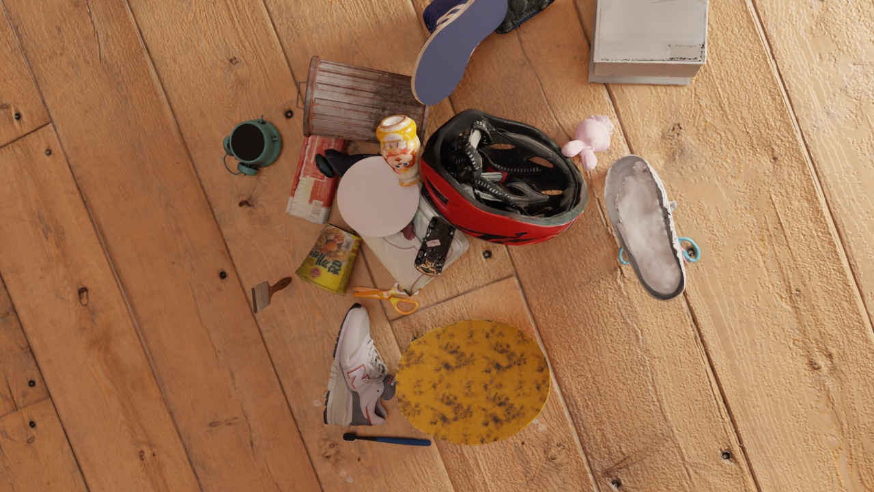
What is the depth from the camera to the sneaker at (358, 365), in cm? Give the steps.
Opposite edges: (362, 304), (340, 426)
Real size across the line of sight: about 22.3 cm
Apparent size = sqrt((362 - 340)^2 + (426 - 304)^2) = 124 px
Focal length: about 630 px
Distance from the camera = focal length * real size / apparent size = 630 * 22.3 / 124 = 113.3 cm
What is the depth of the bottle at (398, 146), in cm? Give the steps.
Opposite edges: (393, 115), (408, 186)
Real size across the line of sight: about 11.4 cm
Apparent size = sqrt((408 - 393)^2 + (186 - 115)^2) = 73 px
Distance from the camera = focal length * real size / apparent size = 630 * 11.4 / 73 = 98.4 cm
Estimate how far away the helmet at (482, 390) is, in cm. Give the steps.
Opposite edges: (395, 384), (551, 384)
Real size across the line of sight: about 26.5 cm
Apparent size = 551 - 395 = 156 px
Distance from the camera = focal length * real size / apparent size = 630 * 26.5 / 156 = 107.0 cm
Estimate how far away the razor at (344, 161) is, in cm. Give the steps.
Opposite edges: (315, 160), (378, 154)
Real size across the line of sight: about 11.3 cm
Apparent size = sqrt((378 - 315)^2 + (160 - 154)^2) = 63 px
Distance from the camera = focal length * real size / apparent size = 630 * 11.3 / 63 = 113.0 cm
